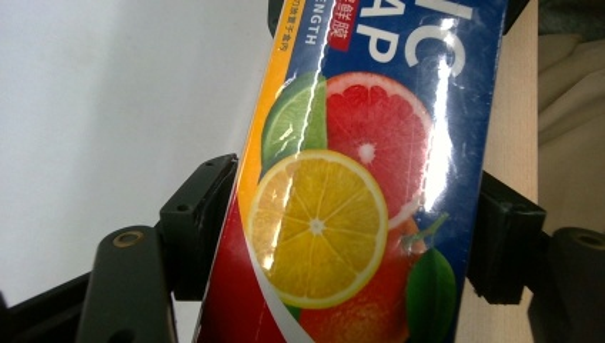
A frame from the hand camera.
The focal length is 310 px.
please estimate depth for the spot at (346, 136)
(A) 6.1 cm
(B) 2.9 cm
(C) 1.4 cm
A

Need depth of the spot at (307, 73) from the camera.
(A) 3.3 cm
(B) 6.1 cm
B

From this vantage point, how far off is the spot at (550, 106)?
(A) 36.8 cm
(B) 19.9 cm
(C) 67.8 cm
B

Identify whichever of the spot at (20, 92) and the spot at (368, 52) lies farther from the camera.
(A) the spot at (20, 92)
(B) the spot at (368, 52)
A

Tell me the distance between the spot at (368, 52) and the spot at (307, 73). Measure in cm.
1.3 cm

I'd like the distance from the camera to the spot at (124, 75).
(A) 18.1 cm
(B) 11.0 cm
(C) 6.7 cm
A

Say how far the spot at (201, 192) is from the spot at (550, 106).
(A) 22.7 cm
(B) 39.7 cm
A

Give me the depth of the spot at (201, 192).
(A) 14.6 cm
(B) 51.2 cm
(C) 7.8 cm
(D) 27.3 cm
C

